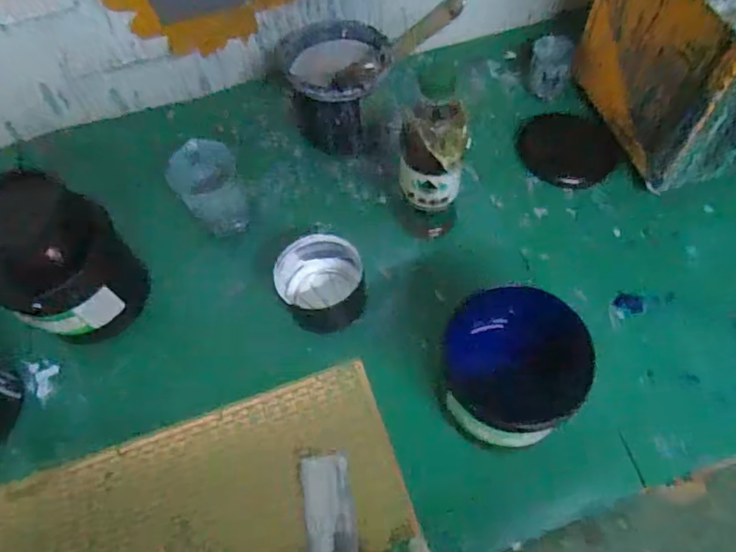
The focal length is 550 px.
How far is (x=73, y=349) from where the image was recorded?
59.5 cm

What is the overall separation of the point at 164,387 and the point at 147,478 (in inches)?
4.71

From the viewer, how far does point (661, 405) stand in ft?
1.75

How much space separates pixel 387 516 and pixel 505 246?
0.31 m

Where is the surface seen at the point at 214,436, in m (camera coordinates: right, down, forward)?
(-0.148, 0.156, 0.548)

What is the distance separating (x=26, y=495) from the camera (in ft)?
1.75

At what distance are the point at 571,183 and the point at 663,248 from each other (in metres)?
0.13

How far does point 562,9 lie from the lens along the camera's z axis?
2.695 feet

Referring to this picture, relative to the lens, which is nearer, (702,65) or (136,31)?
(702,65)

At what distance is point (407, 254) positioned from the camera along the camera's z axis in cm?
62.3

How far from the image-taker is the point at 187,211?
0.61m

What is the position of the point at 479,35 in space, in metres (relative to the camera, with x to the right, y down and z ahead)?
(0.172, -0.372, 0.829)

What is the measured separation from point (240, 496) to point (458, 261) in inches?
12.85

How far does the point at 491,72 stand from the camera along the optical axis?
784 mm

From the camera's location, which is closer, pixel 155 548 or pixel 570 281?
pixel 155 548

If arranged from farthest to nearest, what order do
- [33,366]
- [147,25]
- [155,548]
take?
[147,25] → [33,366] → [155,548]

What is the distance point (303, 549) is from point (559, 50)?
664 mm

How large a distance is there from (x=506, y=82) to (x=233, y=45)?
38.1cm

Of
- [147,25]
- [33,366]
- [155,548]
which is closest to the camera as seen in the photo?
[155,548]

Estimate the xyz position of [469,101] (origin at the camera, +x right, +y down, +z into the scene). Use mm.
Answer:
(141, -243, 748)

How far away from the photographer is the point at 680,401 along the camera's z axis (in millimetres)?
543

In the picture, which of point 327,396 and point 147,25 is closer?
point 327,396

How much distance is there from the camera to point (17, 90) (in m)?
0.72
